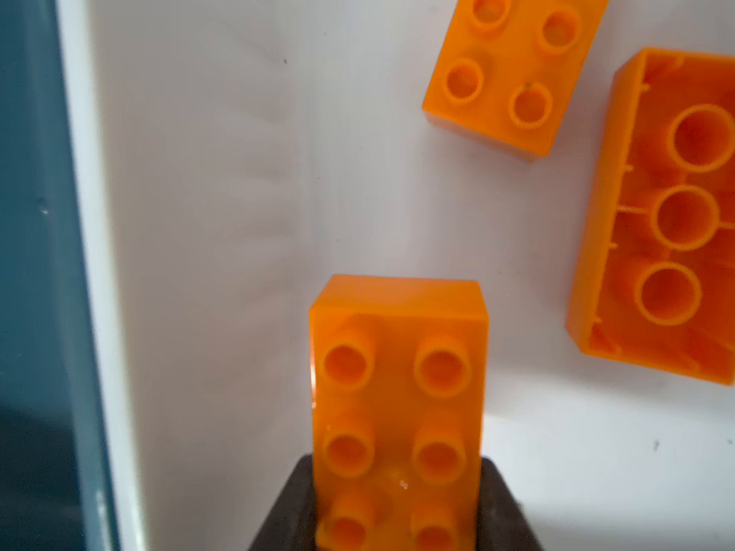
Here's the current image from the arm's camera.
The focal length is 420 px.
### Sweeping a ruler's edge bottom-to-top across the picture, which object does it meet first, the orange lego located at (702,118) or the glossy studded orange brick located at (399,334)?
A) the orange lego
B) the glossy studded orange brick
B)

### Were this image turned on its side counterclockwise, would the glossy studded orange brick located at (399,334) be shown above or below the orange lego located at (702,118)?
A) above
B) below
B)

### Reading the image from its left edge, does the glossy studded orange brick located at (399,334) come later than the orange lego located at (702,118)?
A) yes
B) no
B)

